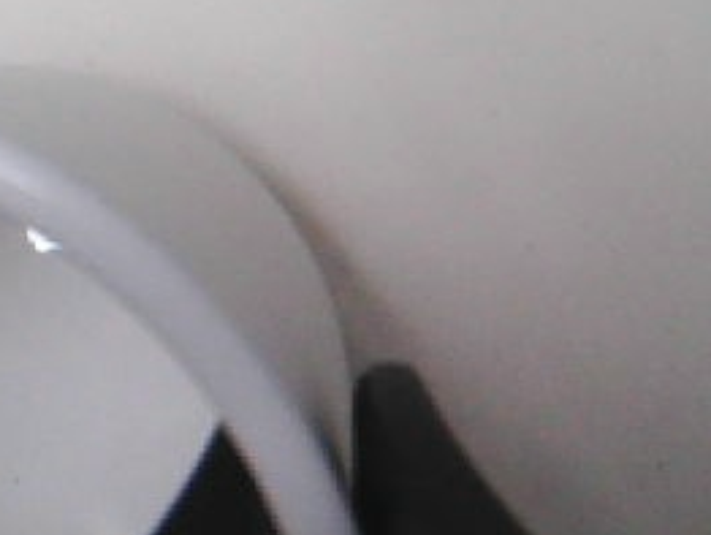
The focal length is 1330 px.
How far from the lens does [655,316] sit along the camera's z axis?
190 mm

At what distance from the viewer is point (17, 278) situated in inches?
6.65

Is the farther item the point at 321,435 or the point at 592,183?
the point at 592,183

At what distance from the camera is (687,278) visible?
190 millimetres

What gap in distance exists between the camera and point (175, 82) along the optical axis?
18.3 cm

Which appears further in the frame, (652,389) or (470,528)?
(652,389)

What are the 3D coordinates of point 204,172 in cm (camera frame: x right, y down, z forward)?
(-2.0, -1.3, 17.7)

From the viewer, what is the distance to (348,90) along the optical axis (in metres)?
0.185

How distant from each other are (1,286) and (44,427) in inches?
0.74

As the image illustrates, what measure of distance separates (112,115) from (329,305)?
39 millimetres

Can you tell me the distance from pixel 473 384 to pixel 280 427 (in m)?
0.098

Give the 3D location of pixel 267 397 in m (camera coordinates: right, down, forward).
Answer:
(-0.006, 0.009, 0.092)

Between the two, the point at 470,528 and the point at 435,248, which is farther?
the point at 435,248

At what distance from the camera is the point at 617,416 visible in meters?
0.190

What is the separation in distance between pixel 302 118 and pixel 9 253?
44mm

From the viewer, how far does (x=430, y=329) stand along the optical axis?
0.188 m

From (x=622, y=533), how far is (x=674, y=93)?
61mm

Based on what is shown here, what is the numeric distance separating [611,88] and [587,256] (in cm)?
2.4

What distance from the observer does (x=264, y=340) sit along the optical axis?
9.3 centimetres

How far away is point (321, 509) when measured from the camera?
0.093 m

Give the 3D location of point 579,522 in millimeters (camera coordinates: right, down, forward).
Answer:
(31, 35, 190)
